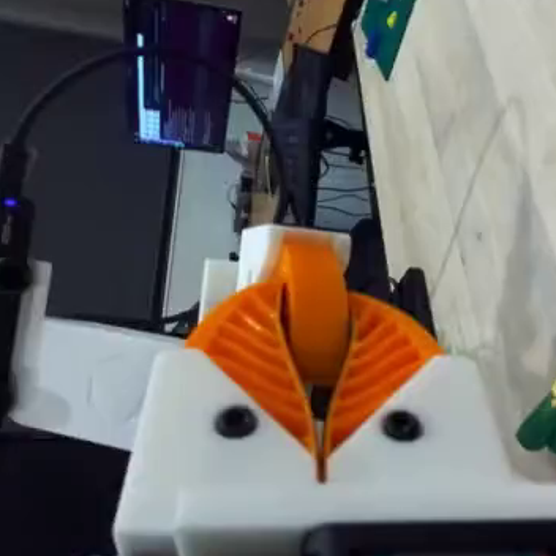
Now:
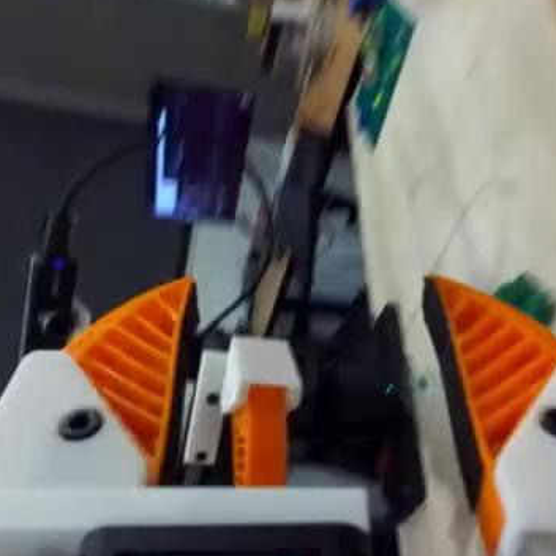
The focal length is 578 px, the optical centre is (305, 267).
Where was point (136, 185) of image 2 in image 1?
[115, 103]
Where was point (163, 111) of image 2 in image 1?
[140, 23]
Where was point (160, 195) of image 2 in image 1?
[143, 122]
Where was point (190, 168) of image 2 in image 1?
[173, 91]
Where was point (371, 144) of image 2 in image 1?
[385, 69]
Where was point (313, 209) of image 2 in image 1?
[312, 143]
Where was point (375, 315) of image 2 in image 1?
[395, 277]
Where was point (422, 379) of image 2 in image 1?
hidden
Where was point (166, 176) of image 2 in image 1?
[148, 104]
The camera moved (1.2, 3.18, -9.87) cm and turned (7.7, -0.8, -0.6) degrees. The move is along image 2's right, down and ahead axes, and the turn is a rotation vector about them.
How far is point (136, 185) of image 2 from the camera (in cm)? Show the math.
Match in image 1: (115, 103)
Lens distortion: small
Corrected for the turn = (115, 103) rotated by (-7.7, 0.8, 0.6) degrees = (130, 183)
Shift in x = 130 - 136 = -6 px, too small to triangulate
Depth by eye ≈ 257.0 cm
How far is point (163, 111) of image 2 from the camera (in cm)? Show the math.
Match in image 1: (140, 23)
Lens distortion: small
Corrected for the turn = (140, 23) rotated by (-7.7, 0.8, 0.6) degrees = (158, 109)
Shift in x = 158 - 163 = -5 px, too small to triangulate
Depth by eye ≈ 208.0 cm
